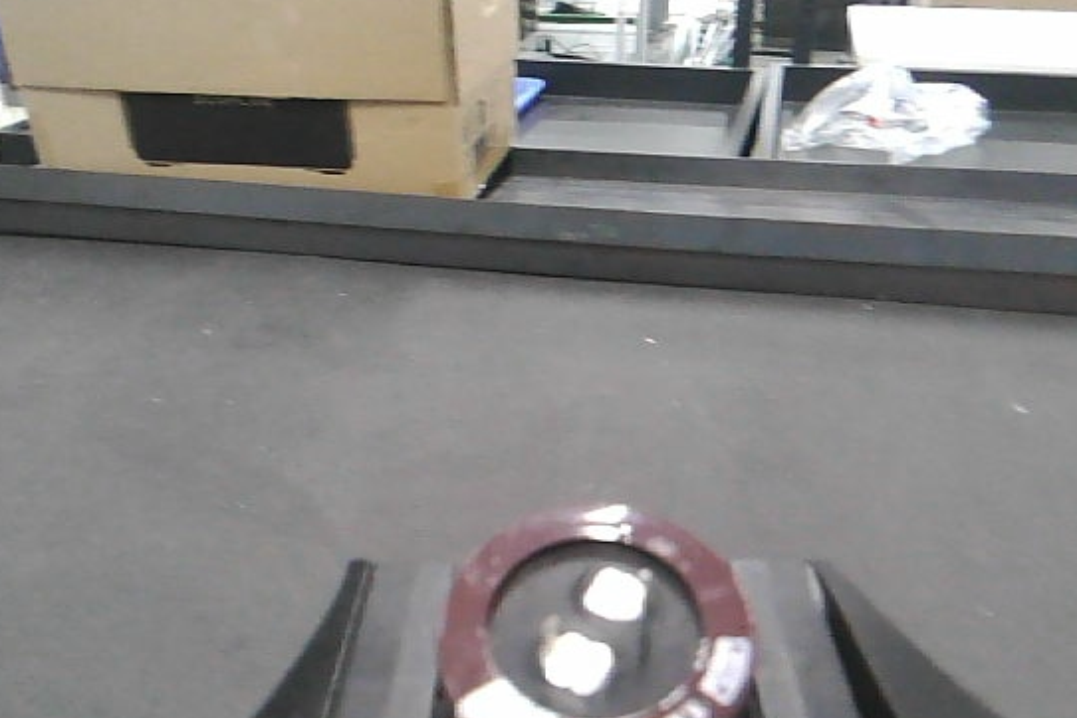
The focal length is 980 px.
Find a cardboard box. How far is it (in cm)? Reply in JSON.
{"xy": [254, 46], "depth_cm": 94.2}
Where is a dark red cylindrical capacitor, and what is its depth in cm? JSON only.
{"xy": [594, 663], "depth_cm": 9.3}
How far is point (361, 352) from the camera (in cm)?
84.9
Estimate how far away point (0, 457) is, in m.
0.720
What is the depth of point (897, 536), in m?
0.645
